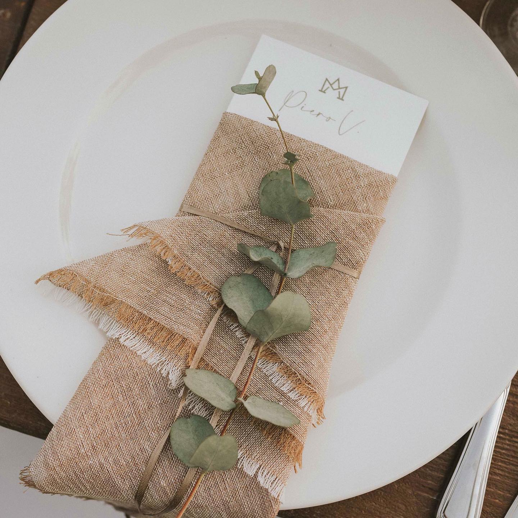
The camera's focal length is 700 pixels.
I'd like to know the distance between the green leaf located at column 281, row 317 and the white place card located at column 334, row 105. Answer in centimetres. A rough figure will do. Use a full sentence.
distance from the green leaf located at column 281, row 317 to the white place card located at column 334, row 105 is roughly 15 cm
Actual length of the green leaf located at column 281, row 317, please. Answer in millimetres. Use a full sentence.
At its longest, the green leaf located at column 281, row 317 measures roughly 32 mm.
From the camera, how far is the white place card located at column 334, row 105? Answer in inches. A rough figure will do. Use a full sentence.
The white place card located at column 334, row 105 sits 16 in from the camera.
